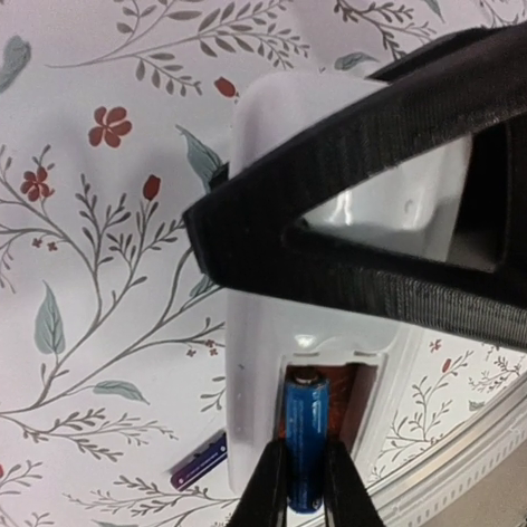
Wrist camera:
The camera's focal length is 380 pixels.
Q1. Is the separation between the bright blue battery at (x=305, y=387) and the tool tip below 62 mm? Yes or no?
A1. Yes

